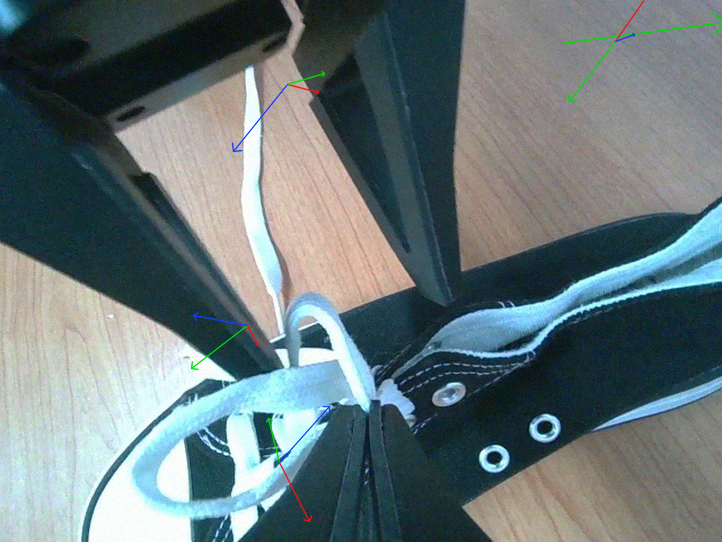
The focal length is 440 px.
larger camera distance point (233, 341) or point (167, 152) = point (167, 152)
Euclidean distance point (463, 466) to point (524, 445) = 1.9 centimeters
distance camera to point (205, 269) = 8.7 centimeters
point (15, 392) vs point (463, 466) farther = point (15, 392)
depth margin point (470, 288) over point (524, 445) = 2.3 centimeters
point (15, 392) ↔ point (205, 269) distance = 22.9 centimeters
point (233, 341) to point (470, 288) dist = 9.2 centimeters
